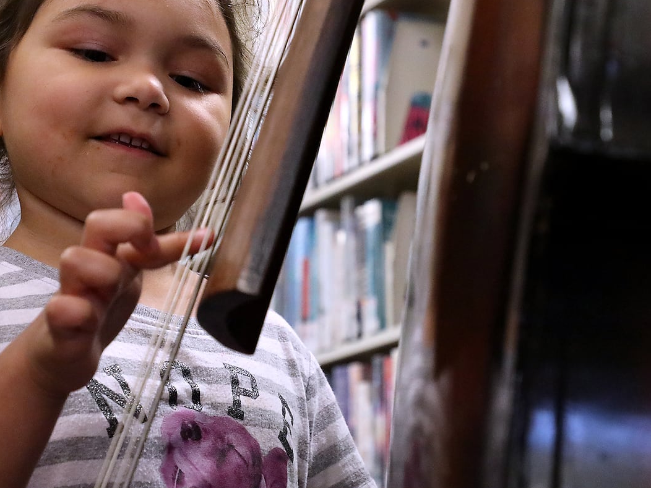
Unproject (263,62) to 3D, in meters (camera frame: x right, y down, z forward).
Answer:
(-0.03, -0.09, 0.48)

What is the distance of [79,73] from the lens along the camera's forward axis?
761 millimetres

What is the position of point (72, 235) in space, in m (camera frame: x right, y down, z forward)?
(-0.21, -0.01, 0.80)

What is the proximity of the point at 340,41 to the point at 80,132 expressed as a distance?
0.43 meters

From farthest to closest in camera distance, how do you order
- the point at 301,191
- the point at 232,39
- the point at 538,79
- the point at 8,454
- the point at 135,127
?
the point at 232,39 → the point at 135,127 → the point at 8,454 → the point at 301,191 → the point at 538,79

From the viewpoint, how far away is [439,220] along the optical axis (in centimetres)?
34

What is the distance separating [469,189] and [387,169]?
4.59 feet

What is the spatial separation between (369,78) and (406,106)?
0.32ft

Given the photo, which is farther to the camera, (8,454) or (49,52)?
(49,52)

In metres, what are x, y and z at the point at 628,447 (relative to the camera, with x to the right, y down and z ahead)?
(0.10, 0.07, 0.31)

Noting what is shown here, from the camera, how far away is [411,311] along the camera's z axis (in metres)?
0.36

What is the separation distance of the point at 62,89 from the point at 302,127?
443 millimetres

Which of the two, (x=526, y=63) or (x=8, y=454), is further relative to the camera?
(x=8, y=454)

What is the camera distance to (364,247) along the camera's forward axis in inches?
70.5

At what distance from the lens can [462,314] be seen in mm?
325

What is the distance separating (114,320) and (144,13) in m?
0.37

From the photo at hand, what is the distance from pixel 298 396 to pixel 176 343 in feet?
1.19

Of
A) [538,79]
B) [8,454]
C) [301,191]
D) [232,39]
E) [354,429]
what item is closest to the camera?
[538,79]

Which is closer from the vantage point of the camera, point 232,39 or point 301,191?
point 301,191

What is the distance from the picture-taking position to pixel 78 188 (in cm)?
75

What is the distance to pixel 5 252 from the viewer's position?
78 centimetres

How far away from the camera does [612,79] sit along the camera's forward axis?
30 centimetres

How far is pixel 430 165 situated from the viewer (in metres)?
0.36
